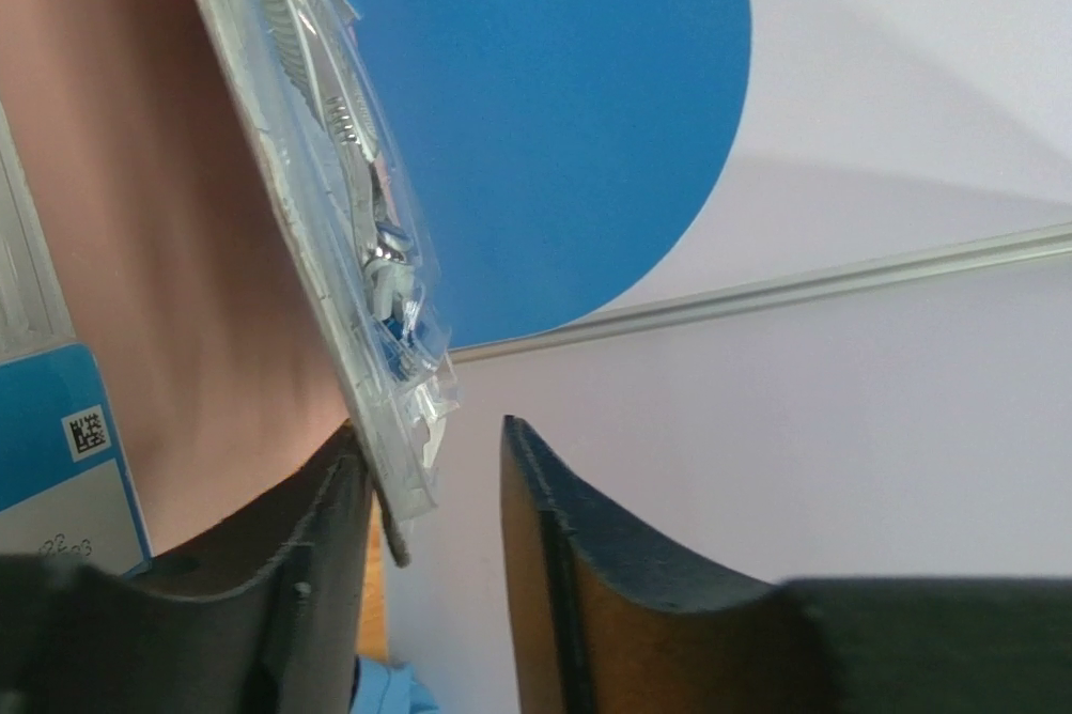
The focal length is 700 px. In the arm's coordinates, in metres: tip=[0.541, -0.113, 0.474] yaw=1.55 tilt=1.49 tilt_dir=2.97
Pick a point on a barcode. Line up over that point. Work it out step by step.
Barcode: pixel (86, 423)
Going straight down, the gripper lands at: (294, 450)
Error right in the picture ≈ -0.060 m
Error up in the picture ≈ -0.017 m (measured in the arm's xy plane; from this camera angle, the point appears above the landing spot)
Picture right, in the arm's axes = (cos(yaw), sin(yaw)) = (cos(1.55), sin(1.55)) = (0.021, 1.000)
Picture up, in the arm's axes = (-sin(yaw), cos(yaw)) = (-1.000, 0.021)
Move = error right · picture right + error up · picture up = -0.060 · (0.021, 1.000) + (-0.017) · (-1.000, 0.021) = (0.016, -0.060) m
New position = tip + move = (0.541, -0.113) + (0.016, -0.060) = (0.557, -0.173) m
Distance to move = √(0.016² + (-0.060)²) = 0.062 m
Lined up to begin with (within 0.02 m)? 0.062 ≥ 0.02, so no
